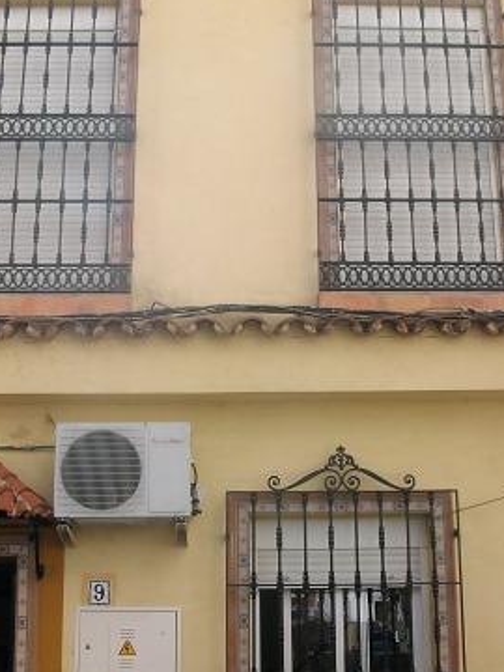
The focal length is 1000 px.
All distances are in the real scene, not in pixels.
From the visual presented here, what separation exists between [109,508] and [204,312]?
1.38 meters

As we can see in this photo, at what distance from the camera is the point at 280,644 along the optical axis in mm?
5904

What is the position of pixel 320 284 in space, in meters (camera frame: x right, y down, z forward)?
(0.44, -0.33, 6.49)

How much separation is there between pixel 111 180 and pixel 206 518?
239 cm

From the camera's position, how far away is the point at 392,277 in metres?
6.63

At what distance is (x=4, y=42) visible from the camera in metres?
7.10

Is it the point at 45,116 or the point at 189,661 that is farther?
the point at 45,116

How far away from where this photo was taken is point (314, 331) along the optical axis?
6013mm

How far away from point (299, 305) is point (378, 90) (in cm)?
173

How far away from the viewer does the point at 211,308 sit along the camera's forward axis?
6262 millimetres

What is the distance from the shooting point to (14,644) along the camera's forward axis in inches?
227

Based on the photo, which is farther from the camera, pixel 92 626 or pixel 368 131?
pixel 368 131

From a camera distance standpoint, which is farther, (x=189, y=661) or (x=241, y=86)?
(x=241, y=86)

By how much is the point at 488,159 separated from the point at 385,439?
218 cm

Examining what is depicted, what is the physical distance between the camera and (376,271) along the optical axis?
21.7ft

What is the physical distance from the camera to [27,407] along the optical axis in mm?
6139

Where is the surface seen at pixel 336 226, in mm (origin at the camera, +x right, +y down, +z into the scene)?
(566, -726, 6660)

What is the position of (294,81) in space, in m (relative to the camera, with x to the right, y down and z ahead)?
(0.29, -1.76, 6.94)

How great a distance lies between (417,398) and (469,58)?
2.60 m

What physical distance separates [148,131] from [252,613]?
3239mm

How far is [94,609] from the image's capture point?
19.2 ft
